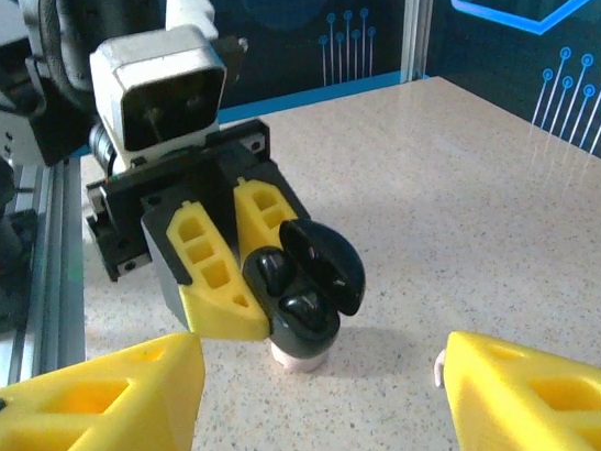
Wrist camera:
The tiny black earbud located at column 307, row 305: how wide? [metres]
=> roughly 0.016 m
